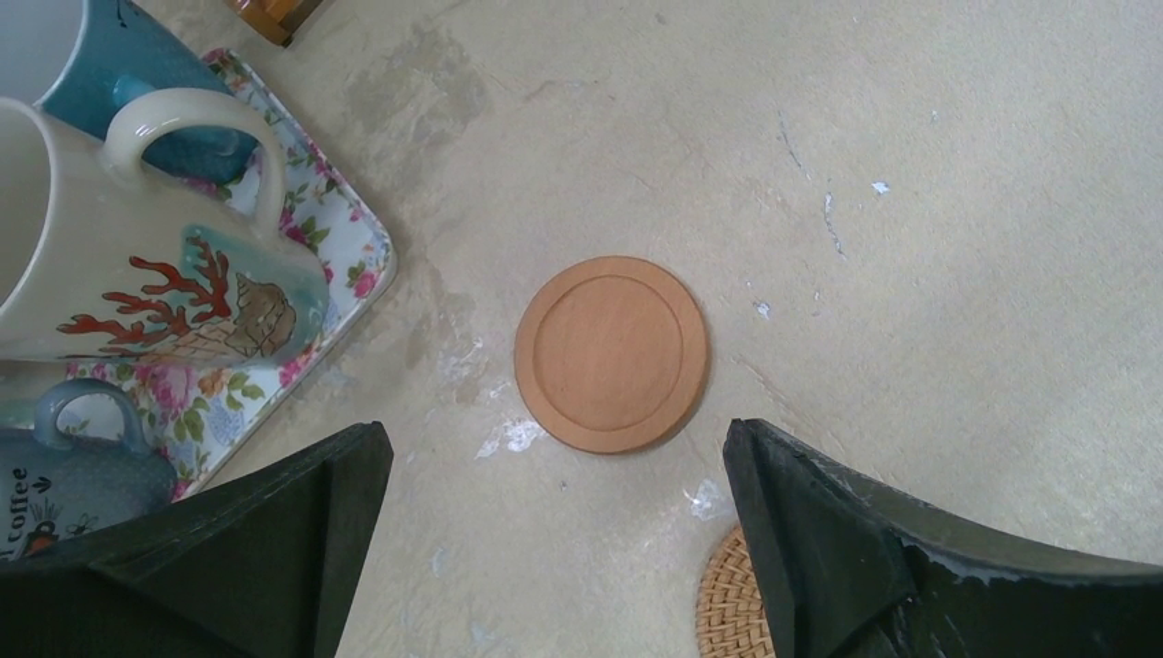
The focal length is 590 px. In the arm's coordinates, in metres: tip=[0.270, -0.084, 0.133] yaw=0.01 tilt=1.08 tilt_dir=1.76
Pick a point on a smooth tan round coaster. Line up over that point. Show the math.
Smooth tan round coaster: at (612, 332)
Going straight down, the gripper lands at: (656, 447)
Error right in the picture ≈ -0.017 m
Error up in the picture ≈ 0.051 m
Picture right, in the arm's axes = (cos(yaw), sin(yaw)) = (cos(0.01), sin(0.01)) = (1.000, 0.010)
Picture up, in the arm's axes = (-sin(yaw), cos(yaw)) = (-0.010, 1.000)
Move = error right × picture right + error up × picture up = -0.017 × (1.000, 0.010) + 0.051 × (-0.010, 1.000) = (-0.018, 0.051) m
New position = tip + move = (0.270, -0.084) + (-0.018, 0.051) = (0.252, -0.033) m
Distance to move = √((-0.018)² + 0.051²) = 0.054 m
Lined up already (within 0.02 m)? 0.054 ≥ 0.02, so no
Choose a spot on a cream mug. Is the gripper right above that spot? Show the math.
Cream mug: at (151, 280)
Going straight down, the gripper lands at: (656, 447)
Error right in the picture ≈ -0.170 m
Error up in the picture ≈ 0.060 m
Picture right, in the arm's axes = (cos(yaw), sin(yaw)) = (cos(0.01), sin(0.01)) = (1.000, 0.010)
Picture up, in the arm's axes = (-sin(yaw), cos(yaw)) = (-0.010, 1.000)
Move = error right × picture right + error up × picture up = -0.170 × (1.000, 0.010) + 0.060 × (-0.010, 1.000) = (-0.171, 0.058) m
New position = tip + move = (0.270, -0.084) + (-0.171, 0.058) = (0.099, -0.026) m
Distance to move = √((-0.171)² + 0.058²) = 0.181 m
Lined up (within 0.02 m)? 0.181 ≥ 0.02, so no
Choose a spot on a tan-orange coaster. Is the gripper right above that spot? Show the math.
Tan-orange coaster: at (720, 617)
Going straight down, the gripper lands at: (656, 447)
Error right in the picture ≈ 0.025 m
Error up in the picture ≈ -0.068 m
Picture right, in the arm's axes = (cos(yaw), sin(yaw)) = (cos(0.01), sin(0.01)) = (1.000, 0.010)
Picture up, in the arm's axes = (-sin(yaw), cos(yaw)) = (-0.010, 1.000)
Move = error right × picture right + error up × picture up = 0.025 × (1.000, 0.010) + (-0.068) × (-0.010, 1.000) = (0.026, -0.068) m
New position = tip + move = (0.270, -0.084) + (0.026, -0.068) = (0.296, -0.152) m
Distance to move = √(0.026² + (-0.068)²) = 0.073 m
Lined up (within 0.02 m)? 0.073 ≥ 0.02, so no
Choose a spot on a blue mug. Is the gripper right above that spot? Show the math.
Blue mug: at (91, 54)
Going straight down, the gripper lands at: (656, 447)
Error right in the picture ≈ -0.224 m
Error up in the picture ≈ 0.167 m
Picture right, in the arm's axes = (cos(yaw), sin(yaw)) = (cos(0.01), sin(0.01)) = (1.000, 0.010)
Picture up, in the arm's axes = (-sin(yaw), cos(yaw)) = (-0.010, 1.000)
Move = error right × picture right + error up × picture up = -0.224 × (1.000, 0.010) + 0.167 × (-0.010, 1.000) = (-0.226, 0.165) m
New position = tip + move = (0.270, -0.084) + (-0.226, 0.165) = (0.044, 0.081) m
Distance to move = √((-0.226)² + 0.165²) = 0.280 m
Lined up (within 0.02 m)? 0.280 ≥ 0.02, so no
